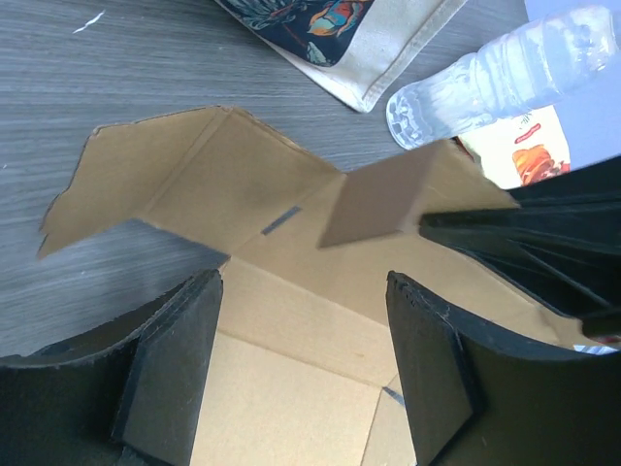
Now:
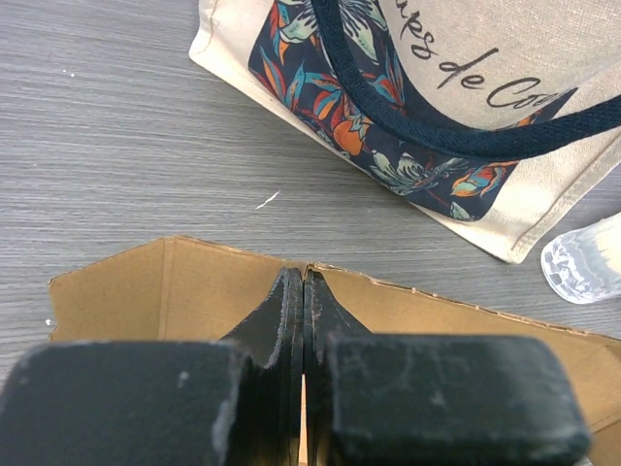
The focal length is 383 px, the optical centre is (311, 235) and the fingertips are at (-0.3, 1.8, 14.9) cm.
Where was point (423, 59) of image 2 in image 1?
out of view
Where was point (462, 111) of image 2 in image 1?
out of view
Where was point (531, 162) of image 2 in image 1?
[386, 0]
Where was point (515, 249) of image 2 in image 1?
[366, 98]
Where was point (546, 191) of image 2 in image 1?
[397, 35]
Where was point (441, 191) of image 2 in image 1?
[299, 28]
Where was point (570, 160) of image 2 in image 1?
[420, 2]
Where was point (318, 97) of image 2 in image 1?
out of view
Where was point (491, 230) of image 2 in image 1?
[345, 77]
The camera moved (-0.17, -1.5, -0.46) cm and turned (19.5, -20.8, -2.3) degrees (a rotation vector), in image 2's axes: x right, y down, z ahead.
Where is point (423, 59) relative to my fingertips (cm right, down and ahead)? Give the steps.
Match in image 1: out of view, so can't triangulate
Depth ≈ 17.1 cm
Right of the camera = (x − centre x) × depth / focal length = (423 − 311) × 17.1 / 383 = 5.0 cm
Down from the camera = (y − centre y) × depth / focal length = (59 − 235) × 17.1 / 383 = -7.9 cm
Offset = (right, down, depth) − fingertips = (5.0, -7.9, 17.1) − (-0.3, 1.8, 14.9) = (5.3, -9.7, 2.2) cm
Would the fingertips close on that exact spot? no
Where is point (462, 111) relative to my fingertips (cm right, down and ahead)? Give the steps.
Match in image 1: out of view, so can't triangulate
Depth ≈ 18.1 cm
Right of the camera = (x − centre x) × depth / focal length = (462 − 311) × 18.1 / 383 = 7.1 cm
Down from the camera = (y − centre y) × depth / focal length = (111 − 235) × 18.1 / 383 = -5.9 cm
Offset = (right, down, depth) − fingertips = (7.1, -5.9, 18.1) − (-0.3, 1.8, 14.9) = (7.4, -7.7, 3.2) cm
Would the fingertips close on that exact spot? no
